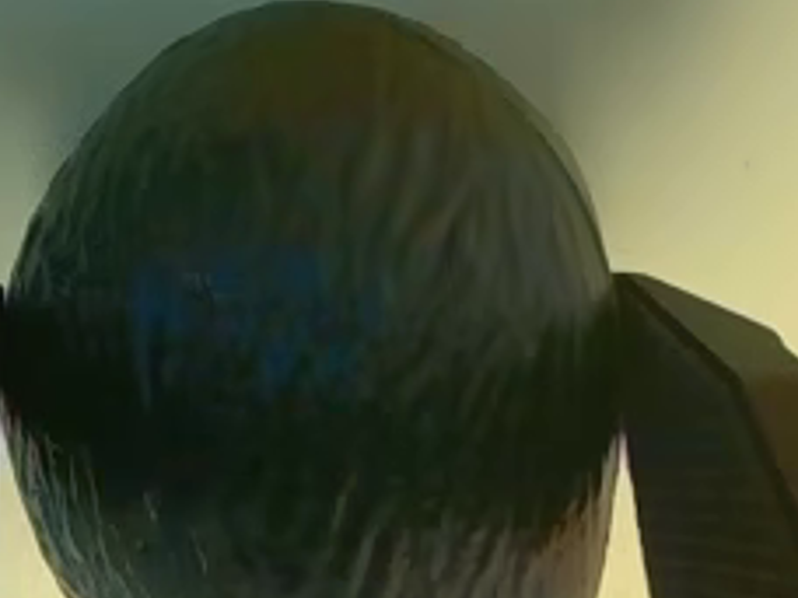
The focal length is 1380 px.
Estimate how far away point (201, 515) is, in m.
0.11
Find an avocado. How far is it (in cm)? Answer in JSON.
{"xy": [306, 340], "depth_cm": 10.8}
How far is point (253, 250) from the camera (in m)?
0.11
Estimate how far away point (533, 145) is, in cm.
11.7
